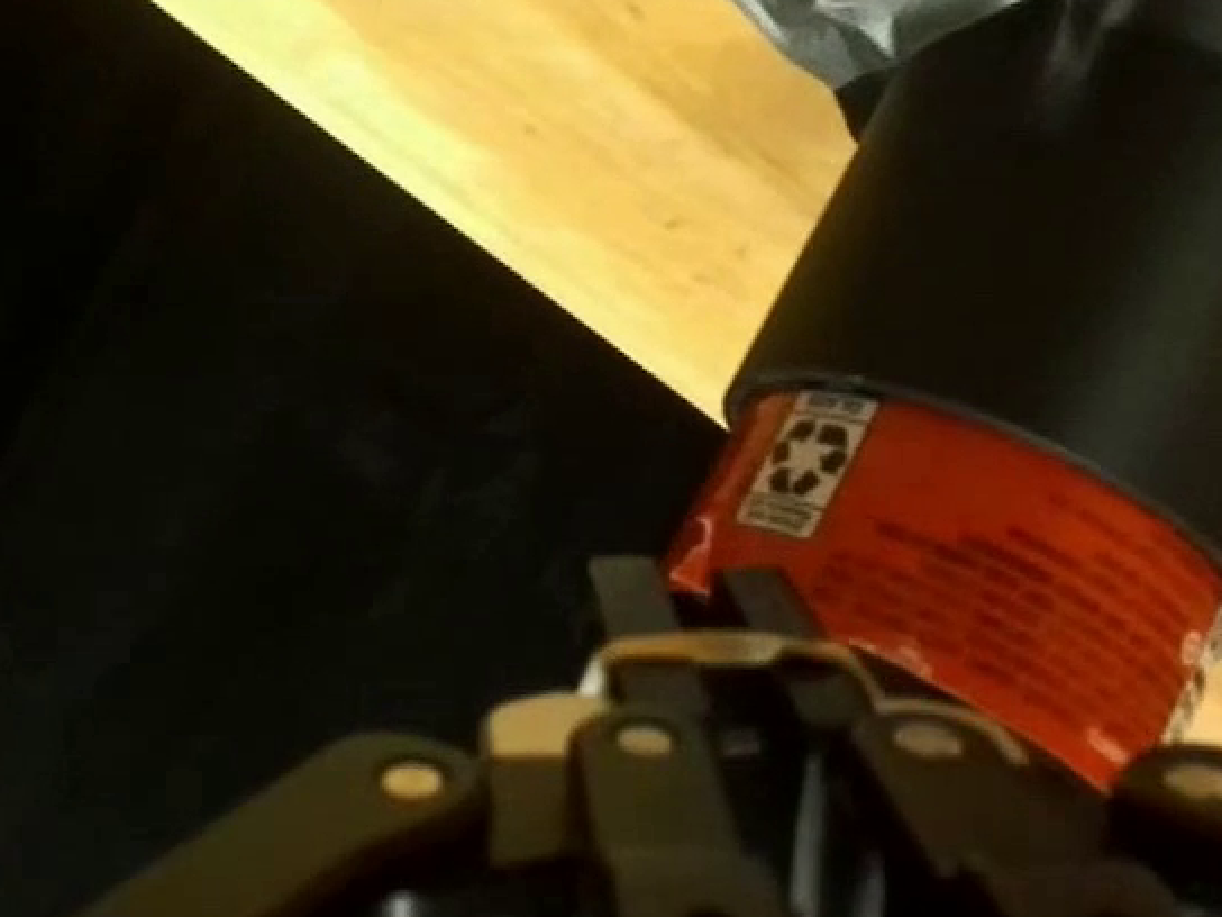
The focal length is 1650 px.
Compute the depth of the red label in camera coordinates.
a. 9 centimetres
b. 4 centimetres
c. 19 centimetres
Answer: c.
From the camera, how far is the black holder?
a. 35 centimetres
b. 21 centimetres
c. 60 centimetres
d. 104 centimetres
Answer: b.
Looking at the red label, how wide is it?
a. 10 centimetres
b. 3 centimetres
c. 6 centimetres
Answer: b.
How long is the red label please?
a. 6 centimetres
b. 13 centimetres
Answer: a.
